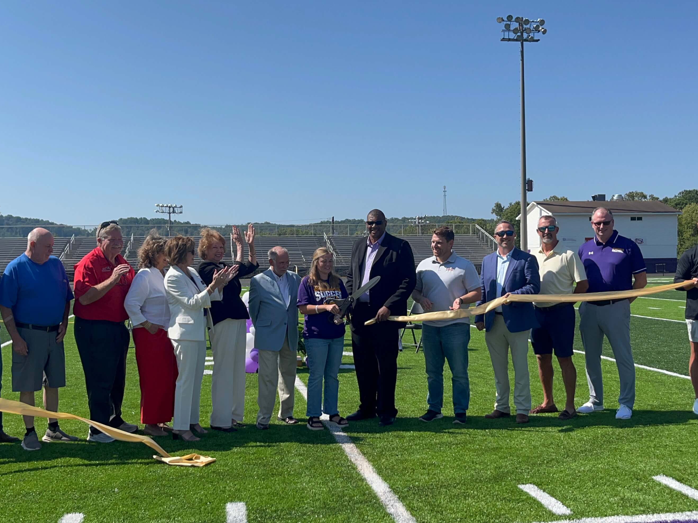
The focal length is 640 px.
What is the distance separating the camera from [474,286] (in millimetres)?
6359

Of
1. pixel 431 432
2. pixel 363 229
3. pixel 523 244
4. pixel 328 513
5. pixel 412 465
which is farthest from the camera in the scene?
pixel 363 229

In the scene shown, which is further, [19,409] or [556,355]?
[556,355]

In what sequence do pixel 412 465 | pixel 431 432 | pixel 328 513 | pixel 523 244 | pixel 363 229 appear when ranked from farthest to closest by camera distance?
pixel 363 229, pixel 523 244, pixel 431 432, pixel 412 465, pixel 328 513

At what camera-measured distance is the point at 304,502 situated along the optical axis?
13.5 ft

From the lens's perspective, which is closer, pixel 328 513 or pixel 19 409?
pixel 328 513

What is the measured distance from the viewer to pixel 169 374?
5.69 meters

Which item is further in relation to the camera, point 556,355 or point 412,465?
point 556,355

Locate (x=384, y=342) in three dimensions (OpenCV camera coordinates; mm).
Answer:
(354, 808, 6314)

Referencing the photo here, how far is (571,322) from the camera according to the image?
6.37 metres

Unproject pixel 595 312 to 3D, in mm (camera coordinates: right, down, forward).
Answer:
(2448, 506, 6371)

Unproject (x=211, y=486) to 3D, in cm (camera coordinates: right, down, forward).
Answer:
(-96, 157, 440)

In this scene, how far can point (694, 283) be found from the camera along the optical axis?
6.36m

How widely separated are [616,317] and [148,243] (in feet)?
14.9

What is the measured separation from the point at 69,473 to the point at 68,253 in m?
49.9

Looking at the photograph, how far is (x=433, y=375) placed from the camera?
6349mm

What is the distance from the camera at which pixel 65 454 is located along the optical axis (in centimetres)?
524

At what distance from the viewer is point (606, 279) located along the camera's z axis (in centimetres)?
633

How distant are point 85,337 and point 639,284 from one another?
17.3 ft

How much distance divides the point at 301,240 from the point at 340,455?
5065 centimetres

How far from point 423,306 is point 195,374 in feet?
7.66

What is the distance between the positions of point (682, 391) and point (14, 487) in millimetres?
6998

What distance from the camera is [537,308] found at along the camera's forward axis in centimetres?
651
